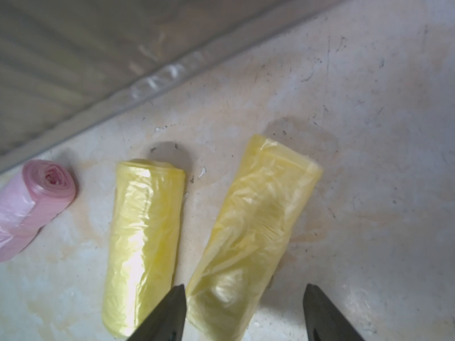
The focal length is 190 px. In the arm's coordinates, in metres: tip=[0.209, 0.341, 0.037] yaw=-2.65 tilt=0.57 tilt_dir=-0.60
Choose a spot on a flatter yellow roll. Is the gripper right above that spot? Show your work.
Flatter yellow roll: at (254, 233)
Spot straight below the gripper: (247, 289)
Error right in the image ~ 0.004 m
Error up in the image ~ 0.027 m
Image right, in the arm's axes = (cos(yaw), sin(yaw)) = (cos(-2.65), sin(-2.65)) = (-0.882, -0.472)
Image up, in the arm's axes = (-sin(yaw), cos(yaw)) = (0.472, -0.882)
Move = error right * image right + error up * image up = 0.004 * (-0.882, -0.472) + 0.027 * (0.472, -0.882) = (0.009, -0.026) m
New position = tip + move = (0.209, 0.341) + (0.009, -0.026) = (0.218, 0.315) m
Length of the move = sqrt(0.009**2 + (-0.026)**2) = 0.028 m
Lined up (within 0.02 m)? 0.028 >= 0.02, so no
